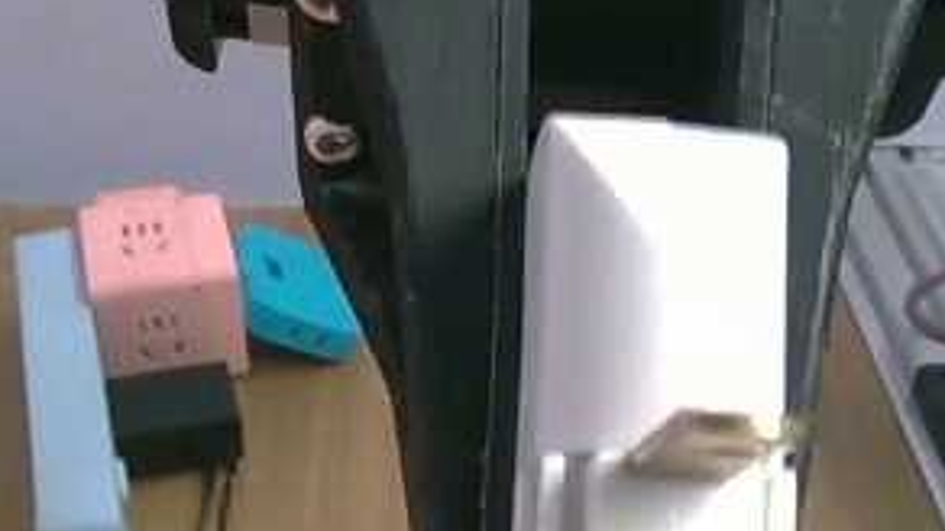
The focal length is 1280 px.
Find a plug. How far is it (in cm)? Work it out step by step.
Location: (156, 244)
Edge pixels: (89, 292), (237, 274)
Apparent size = √((237 - 89)² + (292 - 274)²) = 149 px
True size ≈ 5.7 cm
Depth = focal length · true size / apparent size = 1280 · 5.7 / 149 = 49.0 cm
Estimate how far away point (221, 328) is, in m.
0.529
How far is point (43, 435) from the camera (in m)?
0.451
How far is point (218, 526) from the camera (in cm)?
46.1
